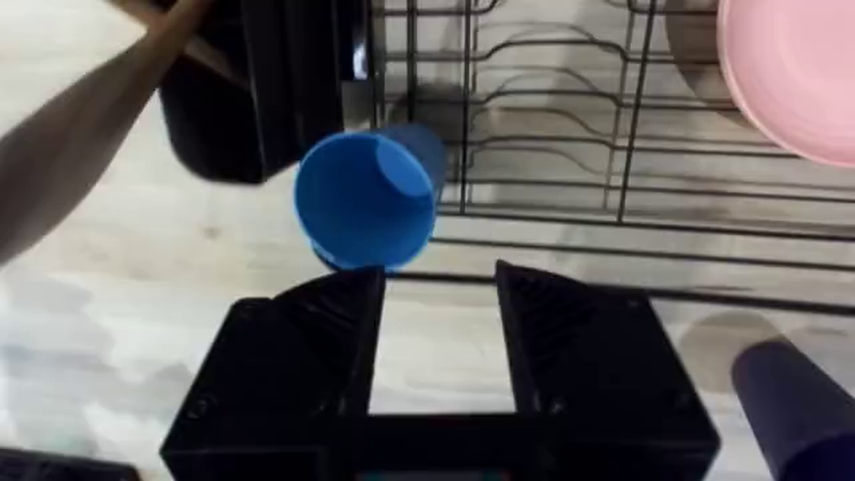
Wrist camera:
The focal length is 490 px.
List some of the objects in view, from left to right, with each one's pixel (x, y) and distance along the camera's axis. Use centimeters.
wooden spoon: [51, 161], 16.7 cm
blue plastic cup: [361, 198], 31.4 cm
black wire dish rack: [599, 142], 33.7 cm
pink plate: [788, 66], 27.8 cm

